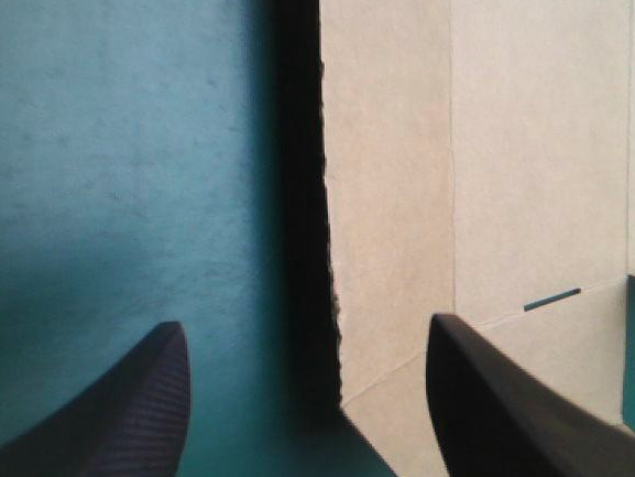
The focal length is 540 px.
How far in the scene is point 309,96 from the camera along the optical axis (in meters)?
0.215

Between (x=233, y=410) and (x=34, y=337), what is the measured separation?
79 millimetres

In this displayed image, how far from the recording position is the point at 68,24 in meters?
0.161

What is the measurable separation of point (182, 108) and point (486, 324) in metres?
0.202

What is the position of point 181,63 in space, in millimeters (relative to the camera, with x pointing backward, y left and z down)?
(-186, 47, -61)

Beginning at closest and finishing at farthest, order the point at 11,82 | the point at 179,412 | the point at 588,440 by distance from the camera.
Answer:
the point at 588,440
the point at 179,412
the point at 11,82

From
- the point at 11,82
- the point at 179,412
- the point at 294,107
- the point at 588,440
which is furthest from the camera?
the point at 294,107

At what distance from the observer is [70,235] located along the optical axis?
16.7 cm

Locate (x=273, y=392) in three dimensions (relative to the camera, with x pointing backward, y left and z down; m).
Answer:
(-0.220, 0.018, 0.061)

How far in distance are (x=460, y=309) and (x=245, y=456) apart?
0.132 meters

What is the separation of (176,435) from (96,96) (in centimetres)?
11.0

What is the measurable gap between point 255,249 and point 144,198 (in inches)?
1.86

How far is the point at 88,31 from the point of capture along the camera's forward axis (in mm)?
164

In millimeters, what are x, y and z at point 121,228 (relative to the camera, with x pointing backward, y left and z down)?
(-177, 64, -3)

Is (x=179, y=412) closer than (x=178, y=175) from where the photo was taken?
Yes

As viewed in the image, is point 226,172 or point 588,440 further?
point 226,172

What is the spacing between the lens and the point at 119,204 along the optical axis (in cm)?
17.6

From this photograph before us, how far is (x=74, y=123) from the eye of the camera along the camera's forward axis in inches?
6.44

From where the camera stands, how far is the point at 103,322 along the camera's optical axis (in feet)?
0.572

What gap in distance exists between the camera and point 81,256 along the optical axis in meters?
0.170

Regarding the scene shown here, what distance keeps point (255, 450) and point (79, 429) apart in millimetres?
153

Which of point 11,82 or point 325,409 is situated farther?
point 325,409

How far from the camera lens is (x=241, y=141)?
20.2 centimetres
